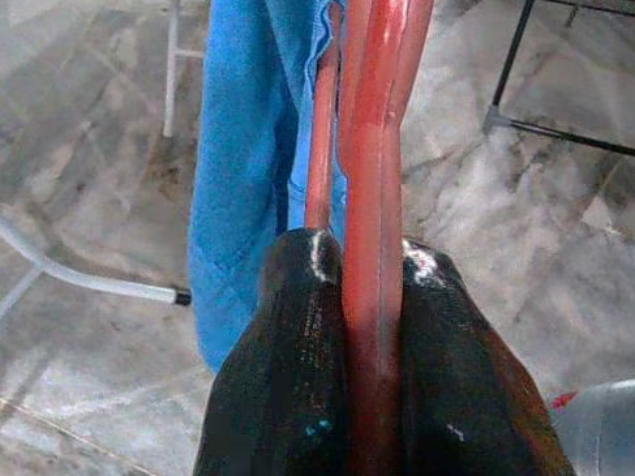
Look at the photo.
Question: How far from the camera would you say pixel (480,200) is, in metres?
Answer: 1.163 m

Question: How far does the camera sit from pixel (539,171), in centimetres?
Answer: 123.2 cm

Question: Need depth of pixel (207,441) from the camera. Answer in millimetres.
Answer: 61 mm

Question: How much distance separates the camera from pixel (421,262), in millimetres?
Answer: 72 mm

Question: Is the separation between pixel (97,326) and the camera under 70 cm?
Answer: no

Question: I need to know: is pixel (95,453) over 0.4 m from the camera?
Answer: yes

